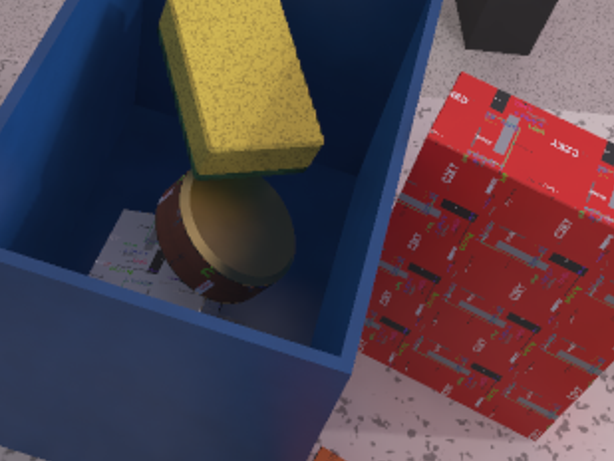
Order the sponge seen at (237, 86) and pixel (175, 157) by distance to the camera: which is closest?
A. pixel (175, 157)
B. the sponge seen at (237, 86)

B. the sponge seen at (237, 86)

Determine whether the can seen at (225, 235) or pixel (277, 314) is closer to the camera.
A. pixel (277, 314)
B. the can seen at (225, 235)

B. the can seen at (225, 235)

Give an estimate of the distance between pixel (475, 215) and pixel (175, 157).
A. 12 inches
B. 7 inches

A. 12 inches

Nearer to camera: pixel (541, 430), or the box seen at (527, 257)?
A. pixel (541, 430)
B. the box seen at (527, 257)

B. the box seen at (527, 257)

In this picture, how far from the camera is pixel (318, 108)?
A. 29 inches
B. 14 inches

A. 29 inches

